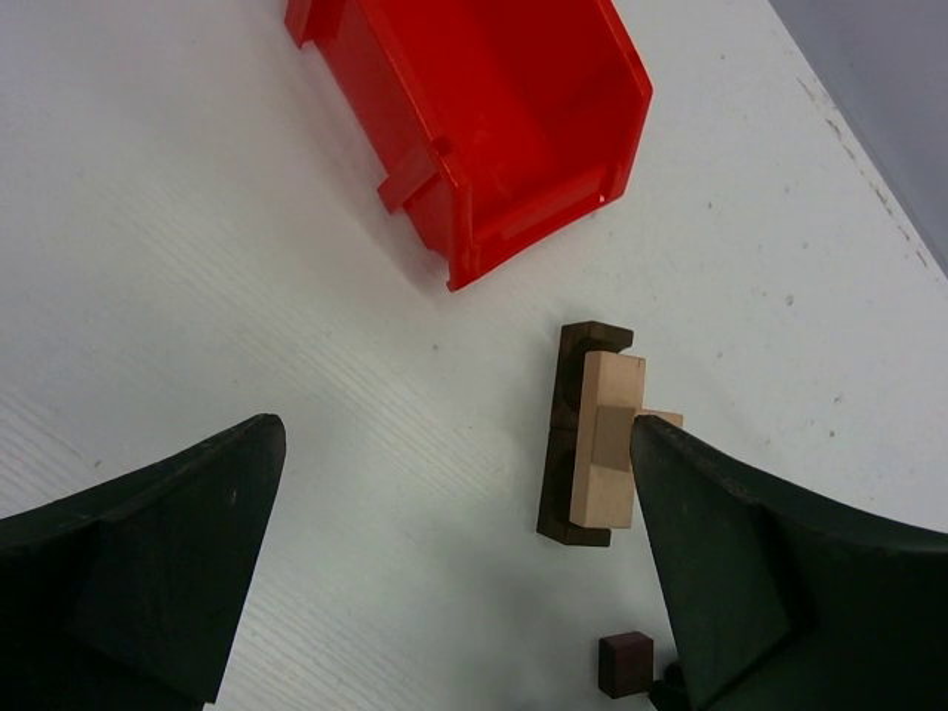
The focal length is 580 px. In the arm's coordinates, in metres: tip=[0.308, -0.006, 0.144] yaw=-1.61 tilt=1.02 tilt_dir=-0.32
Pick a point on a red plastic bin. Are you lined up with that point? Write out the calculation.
Red plastic bin: at (501, 110)
Where the gripper would land if lowered vertically: (338, 443)
Error right in the picture ≈ 0.085 m
Error up in the picture ≈ 0.188 m
Picture right, in the arm's axes = (cos(yaw), sin(yaw)) = (cos(-1.61), sin(-1.61)) = (-0.039, -0.999)
Picture up, in the arm's axes = (-sin(yaw), cos(yaw)) = (0.999, -0.039)
Move = error right · picture right + error up · picture up = 0.085 · (-0.039, -0.999) + 0.188 · (0.999, -0.039) = (0.184, -0.092) m
Goal = tip + move = (0.308, -0.006) + (0.184, -0.092) = (0.492, -0.098) m
Length of the move = √(0.184² + (-0.092)²) = 0.206 m
Lined up (within 0.02 m)? 0.206 ≥ 0.02, so no
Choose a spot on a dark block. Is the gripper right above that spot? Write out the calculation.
Dark block: at (627, 655)
Where the gripper would land if lowered vertically: (338, 443)
Error right in the picture ≈ 0.172 m
Error up in the picture ≈ -0.126 m
Picture right, in the arm's axes = (cos(yaw), sin(yaw)) = (cos(-1.61), sin(-1.61)) = (-0.039, -0.999)
Picture up, in the arm's axes = (-sin(yaw), cos(yaw)) = (0.999, -0.039)
Move = error right · picture right + error up · picture up = 0.172 · (-0.039, -0.999) + (-0.126) · (0.999, -0.039) = (-0.133, -0.167) m
Goal = tip + move = (0.308, -0.006) + (-0.133, -0.167) = (0.175, -0.173) m
Length of the move = √((-0.133)² + (-0.167)²) = 0.213 m
Lined up (within 0.02 m)? 0.213 ≥ 0.02, so no
